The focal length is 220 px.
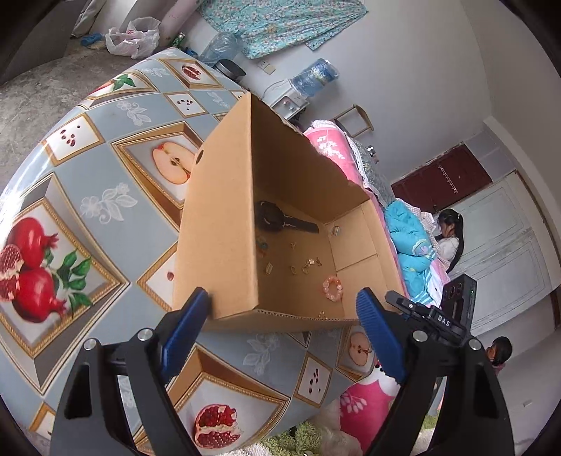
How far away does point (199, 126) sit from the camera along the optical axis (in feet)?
0.923

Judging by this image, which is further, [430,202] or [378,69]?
[430,202]

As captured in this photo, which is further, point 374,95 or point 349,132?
point 349,132

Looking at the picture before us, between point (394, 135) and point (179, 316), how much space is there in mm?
2769

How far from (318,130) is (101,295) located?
0.934 meters

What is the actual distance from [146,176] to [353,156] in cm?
85.5

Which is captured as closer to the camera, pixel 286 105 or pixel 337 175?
pixel 337 175

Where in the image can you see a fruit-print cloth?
(87, 210)

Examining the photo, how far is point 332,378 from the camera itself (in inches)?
10.15

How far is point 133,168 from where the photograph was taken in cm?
17.7

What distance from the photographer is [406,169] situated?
2.574 meters

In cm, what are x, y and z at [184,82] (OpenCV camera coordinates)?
(-18.1, -28.9, 29.8)

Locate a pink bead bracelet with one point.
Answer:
(332,288)

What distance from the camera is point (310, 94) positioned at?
63.28 inches

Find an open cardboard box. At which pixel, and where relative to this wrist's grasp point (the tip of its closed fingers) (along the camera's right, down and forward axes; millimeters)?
(224, 225), offset (-36, -42, 5)

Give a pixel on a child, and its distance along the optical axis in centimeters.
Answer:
(445,239), 131.1 centimeters

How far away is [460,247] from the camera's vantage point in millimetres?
1205

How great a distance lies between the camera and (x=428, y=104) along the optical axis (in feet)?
5.540

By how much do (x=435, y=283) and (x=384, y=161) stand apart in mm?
2209

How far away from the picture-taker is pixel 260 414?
0.532 feet

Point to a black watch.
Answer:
(276, 221)

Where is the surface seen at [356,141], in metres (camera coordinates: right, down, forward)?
(0.354, -0.446, 0.898)
